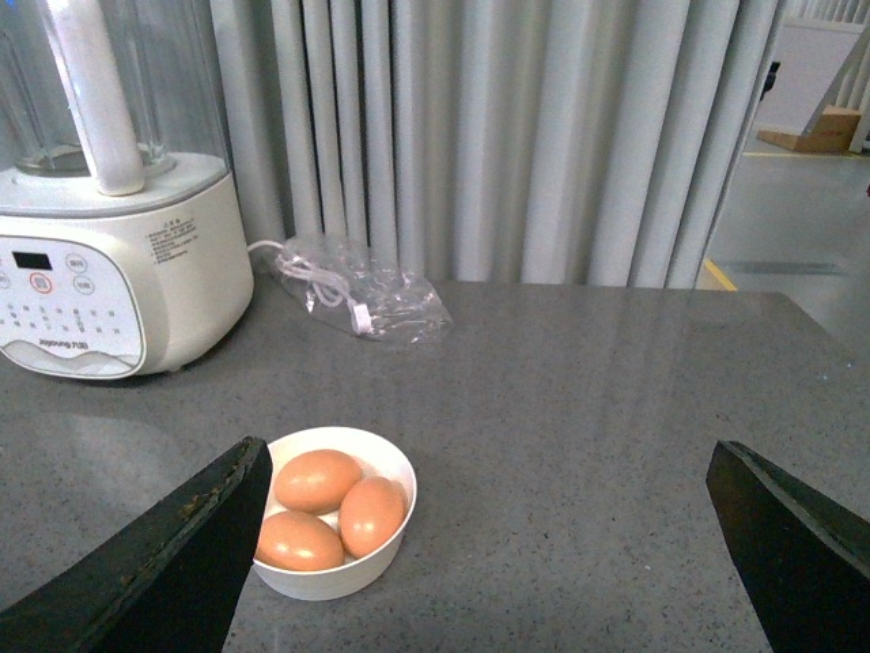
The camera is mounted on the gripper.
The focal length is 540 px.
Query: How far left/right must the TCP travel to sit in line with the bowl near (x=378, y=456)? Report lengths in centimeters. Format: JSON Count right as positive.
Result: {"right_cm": -4.9}
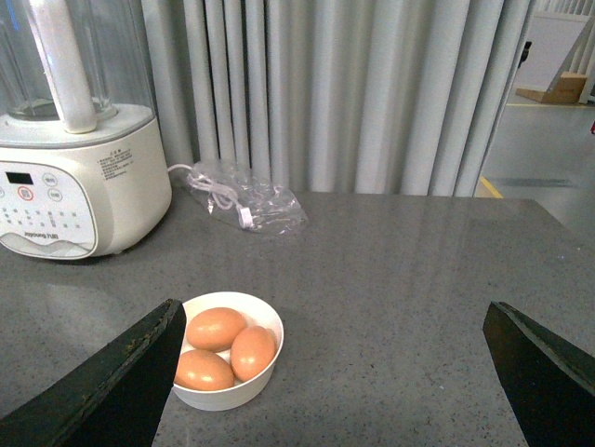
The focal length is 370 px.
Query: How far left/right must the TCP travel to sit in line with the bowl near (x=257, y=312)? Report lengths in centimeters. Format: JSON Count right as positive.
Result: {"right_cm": -5.1}
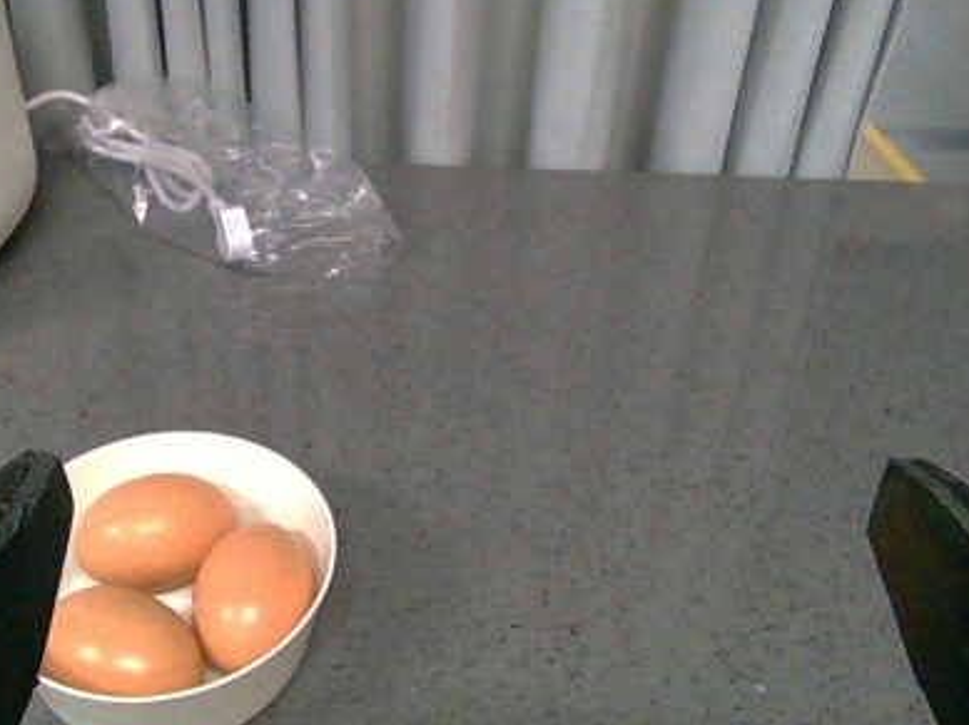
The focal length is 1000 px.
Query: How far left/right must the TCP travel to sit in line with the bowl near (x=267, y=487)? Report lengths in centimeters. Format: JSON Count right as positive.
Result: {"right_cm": -4.9}
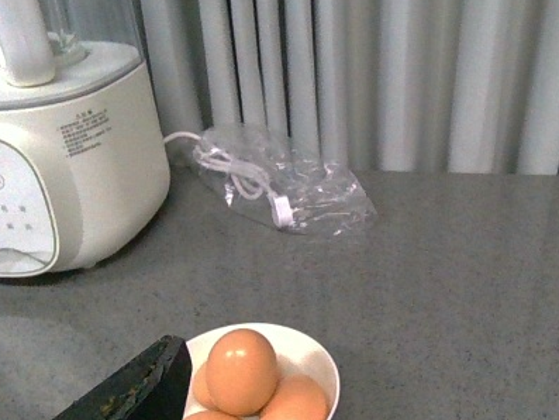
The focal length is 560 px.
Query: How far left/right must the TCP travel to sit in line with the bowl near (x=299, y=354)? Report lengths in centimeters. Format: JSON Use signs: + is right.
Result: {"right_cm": -5.1}
